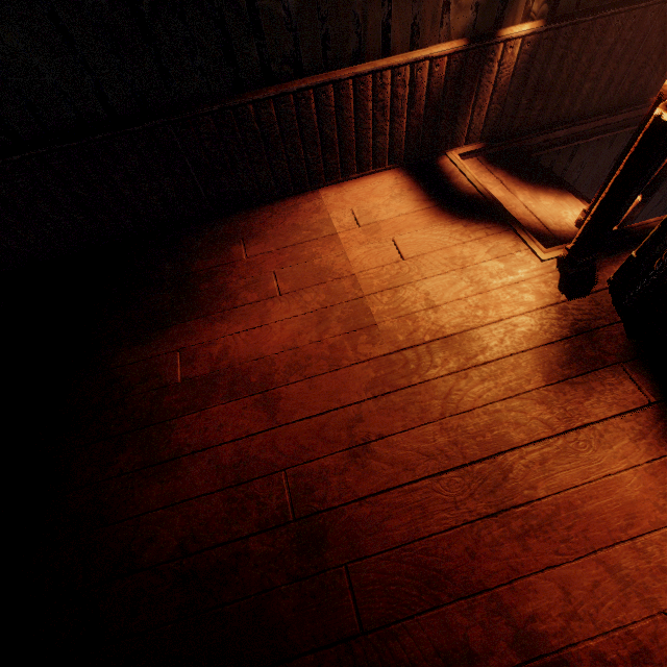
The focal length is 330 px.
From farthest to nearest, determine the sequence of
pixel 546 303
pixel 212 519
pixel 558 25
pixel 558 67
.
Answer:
pixel 558 67, pixel 558 25, pixel 546 303, pixel 212 519

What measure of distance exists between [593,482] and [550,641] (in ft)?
2.32

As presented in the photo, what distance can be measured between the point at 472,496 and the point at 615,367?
1.13 m

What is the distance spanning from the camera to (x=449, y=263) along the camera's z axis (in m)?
2.48

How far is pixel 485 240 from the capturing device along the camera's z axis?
2.57 m

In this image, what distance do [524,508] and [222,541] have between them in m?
1.48

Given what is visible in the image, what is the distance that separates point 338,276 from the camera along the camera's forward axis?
2.52 m

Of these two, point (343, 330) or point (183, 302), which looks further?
point (183, 302)

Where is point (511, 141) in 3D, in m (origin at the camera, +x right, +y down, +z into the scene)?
(1.74, -1.88, 3.26)

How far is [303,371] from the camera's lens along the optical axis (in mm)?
2119

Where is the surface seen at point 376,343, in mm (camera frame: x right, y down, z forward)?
(282, 65, 2174)

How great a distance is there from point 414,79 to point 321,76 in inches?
29.5

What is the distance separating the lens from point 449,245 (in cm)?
258

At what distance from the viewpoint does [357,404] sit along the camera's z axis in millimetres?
1963

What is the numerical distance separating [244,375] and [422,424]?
113 centimetres

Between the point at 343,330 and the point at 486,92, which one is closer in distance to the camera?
the point at 343,330

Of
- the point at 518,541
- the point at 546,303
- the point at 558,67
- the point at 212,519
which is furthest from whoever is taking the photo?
the point at 558,67

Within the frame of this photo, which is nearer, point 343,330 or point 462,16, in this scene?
point 343,330

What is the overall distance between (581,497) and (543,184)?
8.49 ft

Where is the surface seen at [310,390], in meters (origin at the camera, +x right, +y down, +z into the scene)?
(-0.14, 0.35, 2.04)

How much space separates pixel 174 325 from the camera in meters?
2.44

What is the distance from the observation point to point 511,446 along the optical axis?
1731mm

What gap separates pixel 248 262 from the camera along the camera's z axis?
2715 mm
